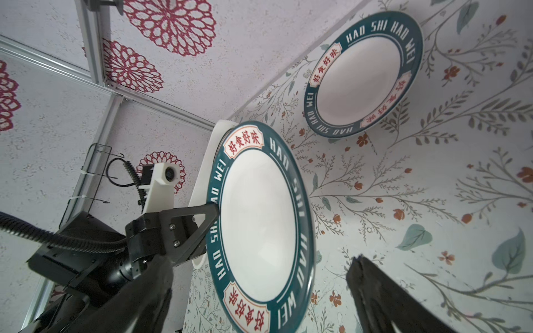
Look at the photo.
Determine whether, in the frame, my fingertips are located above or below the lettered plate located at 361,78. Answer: The fingertips appear below the lettered plate located at 361,78 in the frame.
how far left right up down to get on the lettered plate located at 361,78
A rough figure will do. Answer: Adjust 150 millimeters right and 67 millimeters up.
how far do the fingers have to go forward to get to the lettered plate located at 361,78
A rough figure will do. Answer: Approximately 241 millimeters.
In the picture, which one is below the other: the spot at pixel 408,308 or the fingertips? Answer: The spot at pixel 408,308 appears below the fingertips in the picture.
